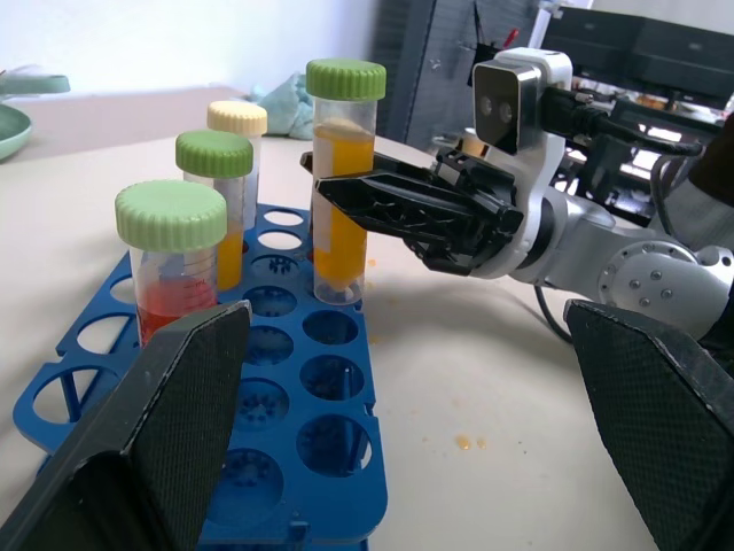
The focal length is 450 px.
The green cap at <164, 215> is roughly 0.034 meters across.
